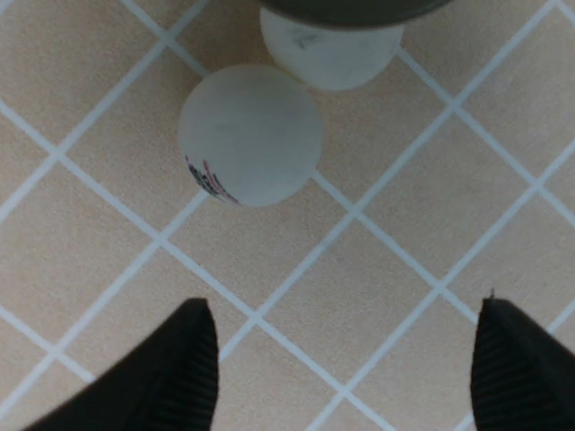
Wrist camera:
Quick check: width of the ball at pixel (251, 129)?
0.038 m
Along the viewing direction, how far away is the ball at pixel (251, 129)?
0.158 m
